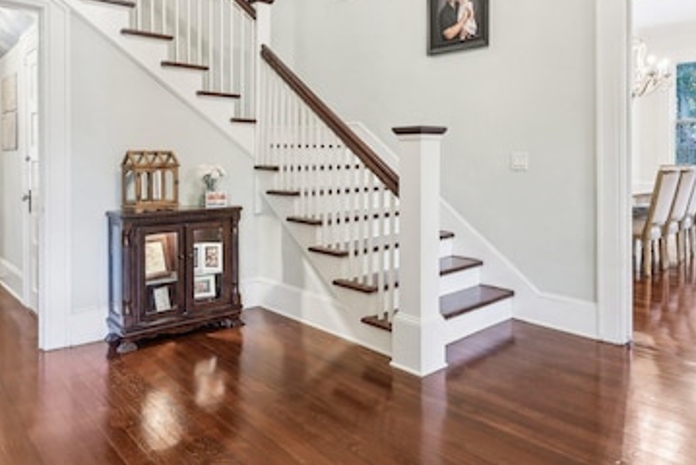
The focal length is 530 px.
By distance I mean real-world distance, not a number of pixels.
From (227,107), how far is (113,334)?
1761mm

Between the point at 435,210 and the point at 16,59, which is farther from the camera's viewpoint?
the point at 16,59

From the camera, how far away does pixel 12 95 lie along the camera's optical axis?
446 centimetres

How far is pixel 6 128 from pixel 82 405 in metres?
3.27

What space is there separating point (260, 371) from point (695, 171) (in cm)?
457

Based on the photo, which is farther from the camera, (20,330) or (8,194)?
(8,194)

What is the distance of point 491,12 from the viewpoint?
3.81 m

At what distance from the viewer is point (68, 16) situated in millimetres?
3206

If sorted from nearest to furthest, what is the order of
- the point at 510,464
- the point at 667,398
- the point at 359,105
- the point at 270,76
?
the point at 510,464
the point at 667,398
the point at 270,76
the point at 359,105

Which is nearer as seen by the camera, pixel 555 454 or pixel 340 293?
pixel 555 454

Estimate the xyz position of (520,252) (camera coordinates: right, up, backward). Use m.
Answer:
(1.24, -0.13, -3.88)

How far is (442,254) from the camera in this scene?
14.0 ft

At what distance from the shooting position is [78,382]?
2.89 metres

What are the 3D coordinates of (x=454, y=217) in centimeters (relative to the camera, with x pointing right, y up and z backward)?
(85, 14, -428)

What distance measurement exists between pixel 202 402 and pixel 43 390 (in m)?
0.86

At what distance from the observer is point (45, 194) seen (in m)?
3.29

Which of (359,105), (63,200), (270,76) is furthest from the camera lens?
(359,105)

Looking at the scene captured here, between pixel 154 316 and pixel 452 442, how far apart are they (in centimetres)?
206

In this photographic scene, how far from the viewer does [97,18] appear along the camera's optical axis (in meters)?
3.31

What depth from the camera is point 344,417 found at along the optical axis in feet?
8.25

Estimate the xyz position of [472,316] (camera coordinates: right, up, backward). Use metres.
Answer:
(0.82, -0.53, -3.60)

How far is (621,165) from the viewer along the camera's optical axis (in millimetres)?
3294

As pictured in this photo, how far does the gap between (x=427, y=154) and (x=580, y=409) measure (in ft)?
4.67
